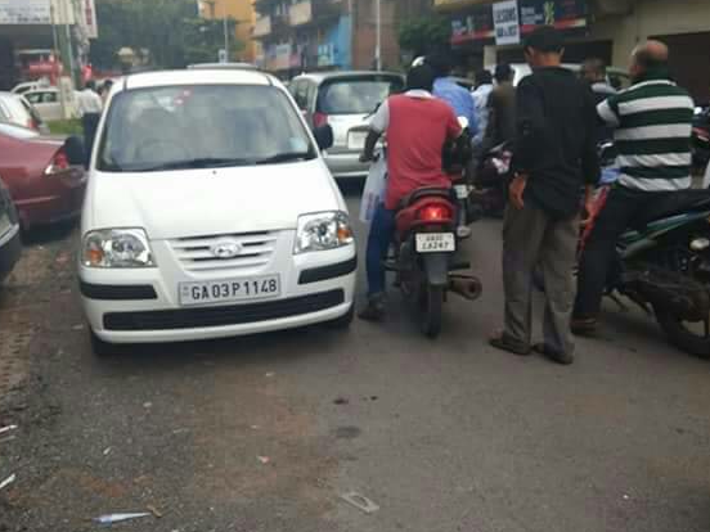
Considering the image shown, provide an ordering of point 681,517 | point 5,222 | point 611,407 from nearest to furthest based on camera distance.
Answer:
point 681,517
point 611,407
point 5,222

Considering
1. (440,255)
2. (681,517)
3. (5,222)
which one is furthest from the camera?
(5,222)

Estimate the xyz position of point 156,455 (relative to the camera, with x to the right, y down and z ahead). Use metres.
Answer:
(-0.95, 0.91, 3.77)

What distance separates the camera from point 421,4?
43.0 meters

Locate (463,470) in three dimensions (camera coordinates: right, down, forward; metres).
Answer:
(0.49, 0.92, 3.56)

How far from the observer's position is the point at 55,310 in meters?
6.28

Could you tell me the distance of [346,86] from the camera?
11177 mm

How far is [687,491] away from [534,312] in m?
2.67

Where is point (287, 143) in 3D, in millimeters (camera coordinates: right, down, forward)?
(-491, -894, 5684)

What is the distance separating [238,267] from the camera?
4.59 m

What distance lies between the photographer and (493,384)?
455cm

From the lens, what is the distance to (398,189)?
5433mm

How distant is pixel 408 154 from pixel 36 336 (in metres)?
2.95

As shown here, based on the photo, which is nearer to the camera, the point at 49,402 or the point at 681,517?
the point at 681,517

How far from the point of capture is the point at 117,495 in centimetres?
340

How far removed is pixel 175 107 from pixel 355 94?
574 centimetres

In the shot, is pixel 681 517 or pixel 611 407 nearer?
pixel 681 517

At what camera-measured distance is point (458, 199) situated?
6.18 meters

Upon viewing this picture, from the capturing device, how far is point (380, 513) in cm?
323

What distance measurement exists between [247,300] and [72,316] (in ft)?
7.08

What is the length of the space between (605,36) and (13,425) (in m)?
21.8

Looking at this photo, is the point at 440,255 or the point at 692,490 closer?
the point at 692,490

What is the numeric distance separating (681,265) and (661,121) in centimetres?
94
